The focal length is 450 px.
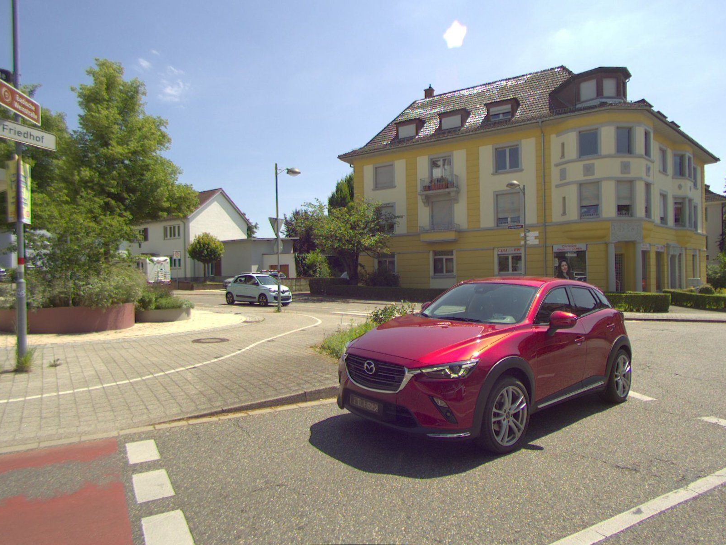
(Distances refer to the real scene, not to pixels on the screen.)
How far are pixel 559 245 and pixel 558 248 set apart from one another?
5956 mm

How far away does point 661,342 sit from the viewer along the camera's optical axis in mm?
10176

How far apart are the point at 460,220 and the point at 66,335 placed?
25.7 m

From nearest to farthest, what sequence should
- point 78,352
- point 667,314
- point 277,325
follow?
1. point 78,352
2. point 277,325
3. point 667,314

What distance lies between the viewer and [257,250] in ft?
141

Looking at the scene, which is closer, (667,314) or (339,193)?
(667,314)

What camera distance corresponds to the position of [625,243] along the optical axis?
87.9ft

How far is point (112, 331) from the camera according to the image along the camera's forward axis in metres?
10.2

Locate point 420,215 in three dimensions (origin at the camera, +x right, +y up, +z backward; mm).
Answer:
(4199, 3939, -32565)

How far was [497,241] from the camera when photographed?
29.7m

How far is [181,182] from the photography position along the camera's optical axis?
2844 cm

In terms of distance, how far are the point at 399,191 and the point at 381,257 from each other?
678 cm

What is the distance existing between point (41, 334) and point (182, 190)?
18.1 meters

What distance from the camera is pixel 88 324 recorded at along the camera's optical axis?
10588 millimetres

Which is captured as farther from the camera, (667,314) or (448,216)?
(448,216)

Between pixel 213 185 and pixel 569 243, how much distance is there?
36821 millimetres

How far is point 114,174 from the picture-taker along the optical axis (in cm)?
2328

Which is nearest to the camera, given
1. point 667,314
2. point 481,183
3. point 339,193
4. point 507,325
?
point 507,325

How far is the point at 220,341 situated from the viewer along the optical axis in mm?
9012

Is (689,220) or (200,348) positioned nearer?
(200,348)

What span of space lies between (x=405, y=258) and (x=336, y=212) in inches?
266

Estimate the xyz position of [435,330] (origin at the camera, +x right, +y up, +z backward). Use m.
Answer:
(0.72, -0.55, -4.43)

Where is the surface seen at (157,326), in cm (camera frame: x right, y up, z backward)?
(-520, -130, -1125)
